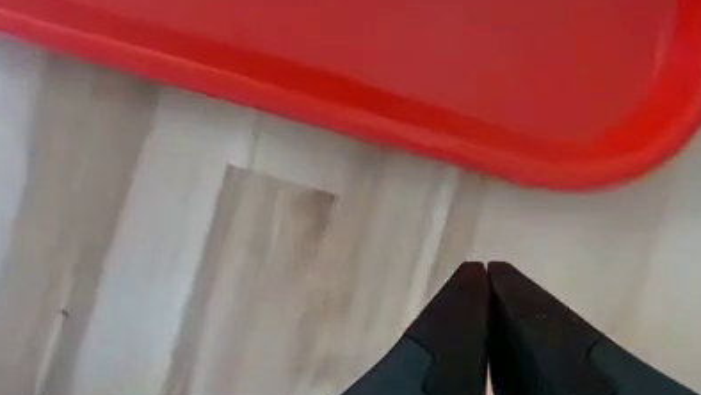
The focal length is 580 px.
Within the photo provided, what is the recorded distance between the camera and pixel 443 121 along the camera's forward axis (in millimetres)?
207

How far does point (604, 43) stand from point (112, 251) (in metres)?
0.201

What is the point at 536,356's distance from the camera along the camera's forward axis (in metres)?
0.068

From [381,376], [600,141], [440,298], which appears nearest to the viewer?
[381,376]

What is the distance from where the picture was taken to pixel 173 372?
0.227m

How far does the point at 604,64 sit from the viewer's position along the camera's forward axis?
21.2 cm

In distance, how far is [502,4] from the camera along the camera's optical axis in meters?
0.214

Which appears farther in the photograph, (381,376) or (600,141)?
(600,141)

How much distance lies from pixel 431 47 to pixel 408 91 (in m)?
0.019

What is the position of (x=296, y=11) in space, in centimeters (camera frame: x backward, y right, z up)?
(-21.8, -1.9, 6.9)

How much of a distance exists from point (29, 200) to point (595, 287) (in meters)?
0.214

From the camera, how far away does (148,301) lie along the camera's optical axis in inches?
8.91

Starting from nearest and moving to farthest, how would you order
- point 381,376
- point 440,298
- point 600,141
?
1. point 381,376
2. point 440,298
3. point 600,141

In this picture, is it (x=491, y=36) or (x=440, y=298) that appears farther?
(x=491, y=36)

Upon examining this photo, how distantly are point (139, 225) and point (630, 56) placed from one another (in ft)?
0.648

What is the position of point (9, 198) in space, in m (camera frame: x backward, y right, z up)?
(-0.227, -0.121, 0.000)

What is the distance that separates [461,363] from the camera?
6.5cm

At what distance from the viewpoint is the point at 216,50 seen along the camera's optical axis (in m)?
0.212

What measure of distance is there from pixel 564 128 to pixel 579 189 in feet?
0.094

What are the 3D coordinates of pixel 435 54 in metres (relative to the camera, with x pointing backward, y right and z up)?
(-0.216, 0.032, 0.054)

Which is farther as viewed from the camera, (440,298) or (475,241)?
(475,241)

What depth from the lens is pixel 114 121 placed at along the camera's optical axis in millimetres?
224

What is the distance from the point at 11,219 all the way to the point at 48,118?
0.039 meters
